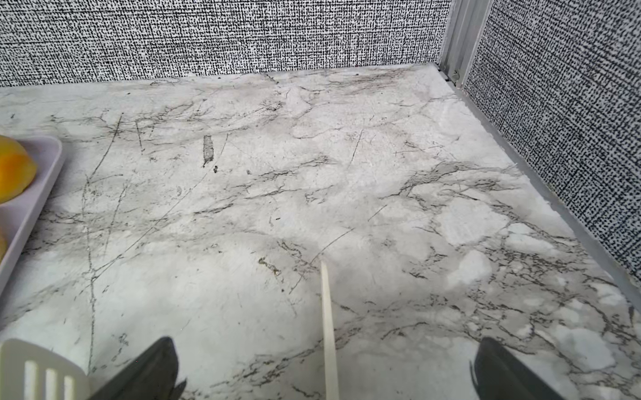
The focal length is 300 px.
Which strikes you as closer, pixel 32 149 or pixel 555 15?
pixel 32 149

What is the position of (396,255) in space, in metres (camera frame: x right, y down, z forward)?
(0.054, 0.036, 0.217)

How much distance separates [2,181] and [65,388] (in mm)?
178

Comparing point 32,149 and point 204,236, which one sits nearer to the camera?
point 204,236

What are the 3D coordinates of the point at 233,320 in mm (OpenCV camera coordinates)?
(-53, 68, 188)

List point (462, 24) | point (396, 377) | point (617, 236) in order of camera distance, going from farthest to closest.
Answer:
point (462, 24) → point (617, 236) → point (396, 377)

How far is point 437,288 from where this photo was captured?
0.20 meters

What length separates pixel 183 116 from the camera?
1.095 ft

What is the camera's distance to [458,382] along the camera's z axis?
0.540ft

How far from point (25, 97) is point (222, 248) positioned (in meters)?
0.34

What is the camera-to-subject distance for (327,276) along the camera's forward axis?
206mm

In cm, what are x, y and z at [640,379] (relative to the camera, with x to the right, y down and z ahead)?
(17.4, 9.1, 16.3)

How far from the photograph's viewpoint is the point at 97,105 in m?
0.35

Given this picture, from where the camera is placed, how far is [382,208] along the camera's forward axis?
0.25 m

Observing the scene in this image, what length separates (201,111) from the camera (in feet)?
1.12

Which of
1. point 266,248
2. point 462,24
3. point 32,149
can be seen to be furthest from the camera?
point 462,24

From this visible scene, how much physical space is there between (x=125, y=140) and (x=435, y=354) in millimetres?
322

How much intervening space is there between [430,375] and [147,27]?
43.2 cm

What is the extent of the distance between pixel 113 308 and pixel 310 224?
5.33 inches

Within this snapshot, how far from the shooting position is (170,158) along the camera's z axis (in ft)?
0.94

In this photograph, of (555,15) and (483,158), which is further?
(555,15)

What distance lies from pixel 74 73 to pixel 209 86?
176mm

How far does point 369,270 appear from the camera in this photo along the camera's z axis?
0.21 meters
